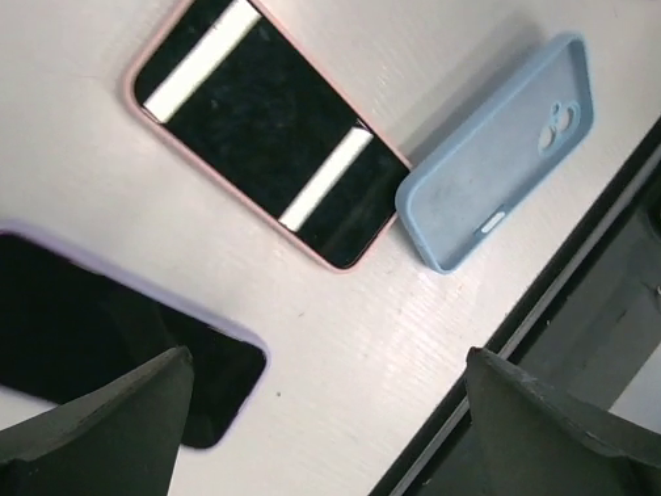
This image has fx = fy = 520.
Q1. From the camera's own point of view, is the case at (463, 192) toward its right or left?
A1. Right

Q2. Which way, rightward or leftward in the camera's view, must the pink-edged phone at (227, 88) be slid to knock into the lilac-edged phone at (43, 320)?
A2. Leftward

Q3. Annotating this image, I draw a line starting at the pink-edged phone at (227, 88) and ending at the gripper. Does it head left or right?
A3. Right

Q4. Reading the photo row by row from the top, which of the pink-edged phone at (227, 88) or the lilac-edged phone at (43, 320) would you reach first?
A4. The pink-edged phone

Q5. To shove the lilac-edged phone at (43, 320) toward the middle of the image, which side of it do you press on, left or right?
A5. Left

